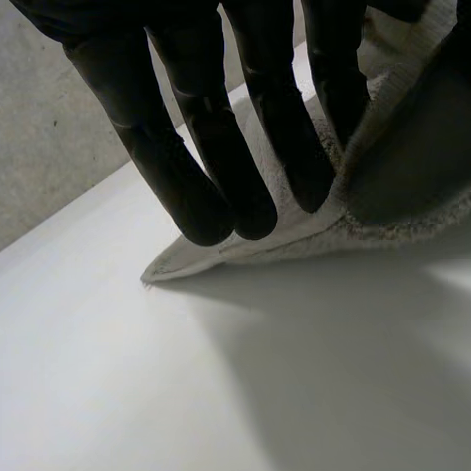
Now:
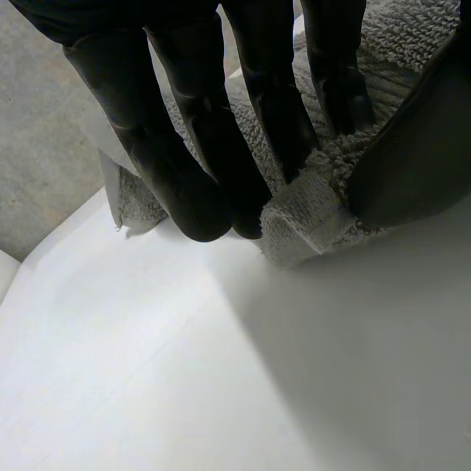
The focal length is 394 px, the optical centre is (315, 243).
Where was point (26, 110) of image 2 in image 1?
out of view
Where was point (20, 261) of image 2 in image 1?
out of view
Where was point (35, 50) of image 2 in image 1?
out of view
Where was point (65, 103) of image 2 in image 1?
out of view
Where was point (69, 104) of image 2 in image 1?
out of view
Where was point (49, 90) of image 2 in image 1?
out of view
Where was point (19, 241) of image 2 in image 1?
out of view
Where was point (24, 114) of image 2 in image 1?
out of view
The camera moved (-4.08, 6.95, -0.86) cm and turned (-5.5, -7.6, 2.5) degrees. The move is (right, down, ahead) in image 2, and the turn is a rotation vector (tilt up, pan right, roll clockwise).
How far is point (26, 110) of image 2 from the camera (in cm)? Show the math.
Same point in image 1: out of view, so can't triangulate
Depth by eye ≈ 55.8 cm
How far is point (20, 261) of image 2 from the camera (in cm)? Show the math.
Same point in image 1: out of view, so can't triangulate
Depth by eye ≈ 61.4 cm
